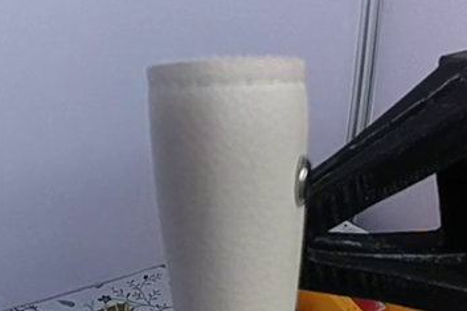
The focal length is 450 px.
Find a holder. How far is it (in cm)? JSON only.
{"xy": [230, 282], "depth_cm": 5.3}
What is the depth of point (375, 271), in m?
0.103
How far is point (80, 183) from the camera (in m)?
0.592
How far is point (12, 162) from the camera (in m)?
0.526
